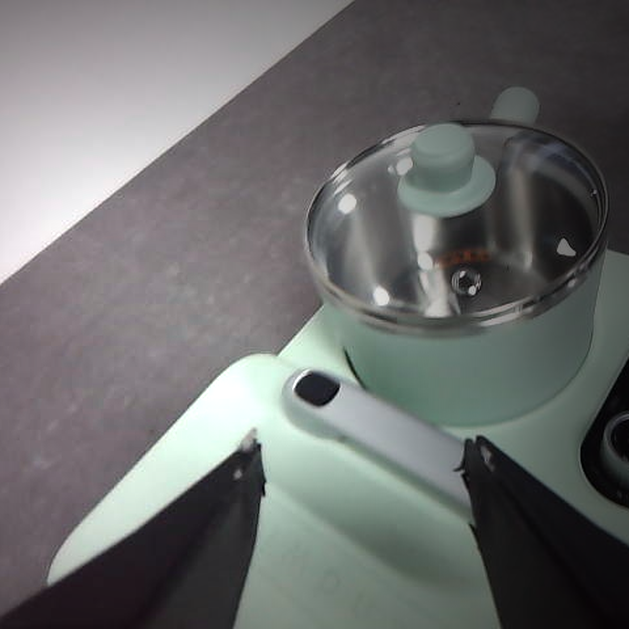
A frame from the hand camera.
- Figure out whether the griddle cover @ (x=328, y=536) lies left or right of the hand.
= left
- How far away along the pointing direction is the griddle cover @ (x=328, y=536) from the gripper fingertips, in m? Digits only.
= 0.116
